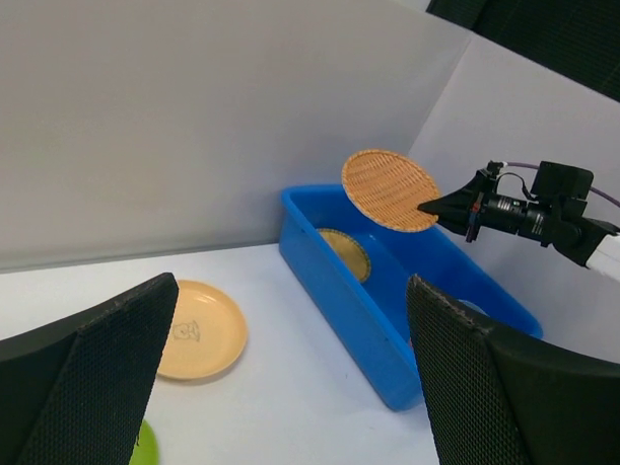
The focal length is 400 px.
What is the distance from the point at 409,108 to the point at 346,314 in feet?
1.634

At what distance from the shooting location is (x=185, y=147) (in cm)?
67.7

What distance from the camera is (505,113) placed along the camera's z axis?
827 mm

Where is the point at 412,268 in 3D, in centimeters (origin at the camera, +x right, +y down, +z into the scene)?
(25.7, 9.2, 100.4)

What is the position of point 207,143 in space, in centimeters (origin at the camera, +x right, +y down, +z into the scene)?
(-17.9, -15.6, 69.5)

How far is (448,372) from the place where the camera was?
0.338 feet

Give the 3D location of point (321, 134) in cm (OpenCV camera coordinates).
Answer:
(2.3, -20.3, 82.4)

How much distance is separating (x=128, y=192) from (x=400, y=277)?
65.1 cm

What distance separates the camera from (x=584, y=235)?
1.734 feet

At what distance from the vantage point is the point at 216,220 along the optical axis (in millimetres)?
832

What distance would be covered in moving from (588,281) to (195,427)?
2.363 ft

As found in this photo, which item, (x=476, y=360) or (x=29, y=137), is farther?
(x=29, y=137)

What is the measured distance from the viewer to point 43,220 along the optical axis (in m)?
0.629

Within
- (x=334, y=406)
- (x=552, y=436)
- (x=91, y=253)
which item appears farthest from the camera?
(x=91, y=253)

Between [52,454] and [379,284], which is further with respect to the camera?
[379,284]

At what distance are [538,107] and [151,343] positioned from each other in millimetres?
865

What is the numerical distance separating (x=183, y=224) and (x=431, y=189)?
47.7 cm

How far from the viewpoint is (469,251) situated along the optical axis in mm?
915

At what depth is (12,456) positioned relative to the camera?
0.069 metres

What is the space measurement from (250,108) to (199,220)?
0.253m

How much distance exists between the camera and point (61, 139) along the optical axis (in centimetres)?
56.2

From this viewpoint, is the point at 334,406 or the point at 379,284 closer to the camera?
the point at 334,406

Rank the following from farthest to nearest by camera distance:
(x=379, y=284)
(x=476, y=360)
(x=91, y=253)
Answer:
(x=379, y=284) > (x=91, y=253) > (x=476, y=360)
